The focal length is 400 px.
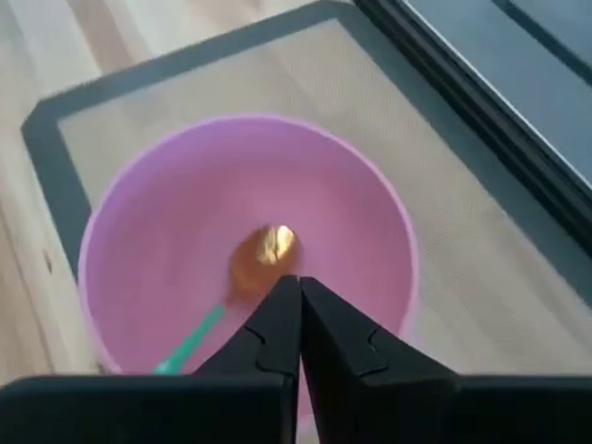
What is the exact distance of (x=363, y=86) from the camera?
0.325 metres

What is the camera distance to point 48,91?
290mm

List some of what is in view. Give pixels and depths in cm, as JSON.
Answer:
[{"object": "spoon", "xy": [258, 258], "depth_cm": 22.3}]

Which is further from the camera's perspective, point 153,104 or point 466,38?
point 466,38

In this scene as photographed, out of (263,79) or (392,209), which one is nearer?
(392,209)

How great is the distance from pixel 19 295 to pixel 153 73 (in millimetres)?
189

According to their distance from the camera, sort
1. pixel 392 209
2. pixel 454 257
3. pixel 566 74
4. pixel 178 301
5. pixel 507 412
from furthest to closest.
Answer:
pixel 566 74 > pixel 454 257 > pixel 178 301 > pixel 392 209 > pixel 507 412

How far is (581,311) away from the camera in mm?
263

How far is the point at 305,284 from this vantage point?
0.102 metres

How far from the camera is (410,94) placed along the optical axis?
32.7 centimetres

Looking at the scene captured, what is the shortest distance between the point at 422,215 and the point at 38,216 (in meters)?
0.254

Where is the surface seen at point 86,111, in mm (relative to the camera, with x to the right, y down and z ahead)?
(-156, -82, 286)

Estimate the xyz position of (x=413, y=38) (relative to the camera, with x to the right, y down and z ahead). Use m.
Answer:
(0.094, -0.148, 0.335)

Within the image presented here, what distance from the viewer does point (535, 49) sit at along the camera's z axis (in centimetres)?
35.4

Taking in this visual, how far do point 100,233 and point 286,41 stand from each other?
0.782 ft

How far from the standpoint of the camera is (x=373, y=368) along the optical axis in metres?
0.062

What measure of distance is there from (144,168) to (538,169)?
0.856 feet

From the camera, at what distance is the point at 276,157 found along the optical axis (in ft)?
0.701
